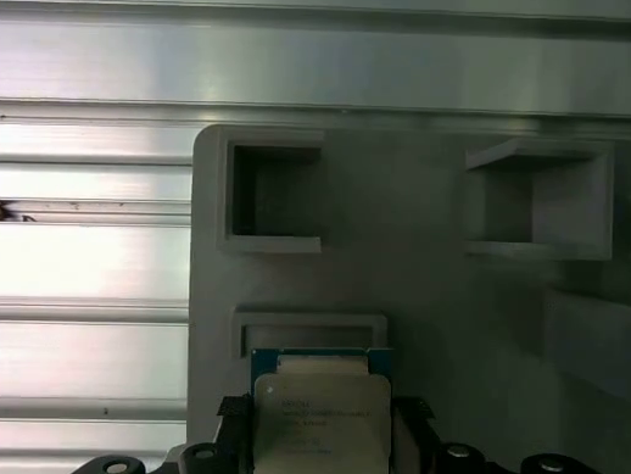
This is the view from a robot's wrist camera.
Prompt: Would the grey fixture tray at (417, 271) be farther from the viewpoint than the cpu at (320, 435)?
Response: yes

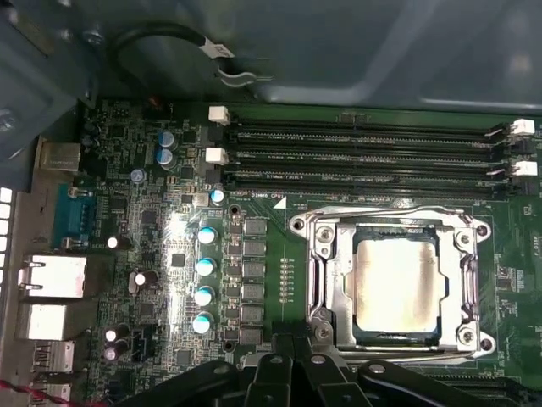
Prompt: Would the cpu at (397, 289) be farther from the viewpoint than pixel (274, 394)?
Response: yes

